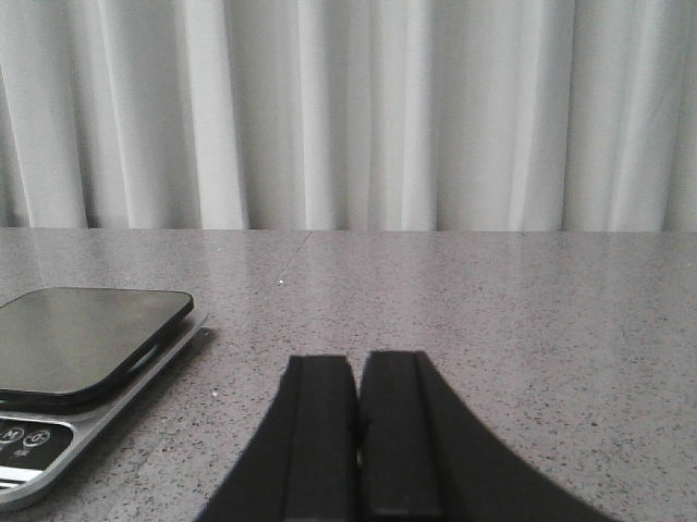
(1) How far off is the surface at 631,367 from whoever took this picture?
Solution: 0.37 metres from the camera.
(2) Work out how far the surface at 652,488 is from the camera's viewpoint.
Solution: The surface at 652,488 sits about 0.26 metres away.
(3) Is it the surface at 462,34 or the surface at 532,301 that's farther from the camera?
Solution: The surface at 462,34 is deeper.
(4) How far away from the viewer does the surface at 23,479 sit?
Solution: Roughly 0.25 metres from the viewpoint.
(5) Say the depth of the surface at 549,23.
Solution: About 0.63 metres from the camera.
